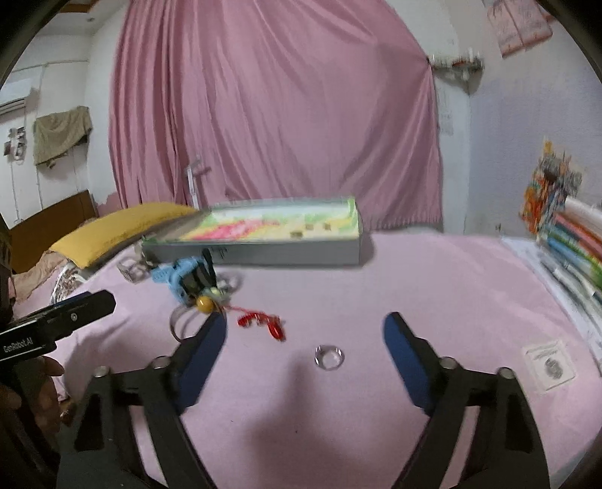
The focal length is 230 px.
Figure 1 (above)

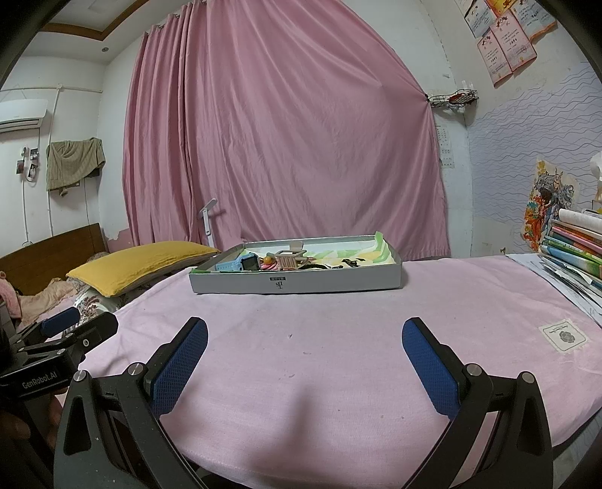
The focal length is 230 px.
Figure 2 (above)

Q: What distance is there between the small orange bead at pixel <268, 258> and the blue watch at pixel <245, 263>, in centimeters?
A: 7.7 cm.
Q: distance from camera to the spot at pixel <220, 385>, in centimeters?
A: 17.6 cm.
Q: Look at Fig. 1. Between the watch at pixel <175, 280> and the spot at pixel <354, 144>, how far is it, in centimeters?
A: 116.4 cm.
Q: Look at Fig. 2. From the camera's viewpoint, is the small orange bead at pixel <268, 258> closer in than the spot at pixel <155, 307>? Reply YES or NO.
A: NO.
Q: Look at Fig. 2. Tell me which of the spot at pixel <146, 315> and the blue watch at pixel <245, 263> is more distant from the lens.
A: The blue watch at pixel <245, 263>.
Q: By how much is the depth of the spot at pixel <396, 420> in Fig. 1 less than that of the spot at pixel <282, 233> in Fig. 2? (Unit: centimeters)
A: 134.2 cm.
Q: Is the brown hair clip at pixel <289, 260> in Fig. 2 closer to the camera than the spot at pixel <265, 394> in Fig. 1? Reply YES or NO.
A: NO.
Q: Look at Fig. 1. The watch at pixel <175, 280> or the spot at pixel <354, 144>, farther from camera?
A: The spot at pixel <354, 144>.
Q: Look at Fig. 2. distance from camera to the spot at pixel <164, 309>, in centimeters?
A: 32.7 cm.
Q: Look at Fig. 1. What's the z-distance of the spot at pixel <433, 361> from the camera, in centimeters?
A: 6.7 cm.
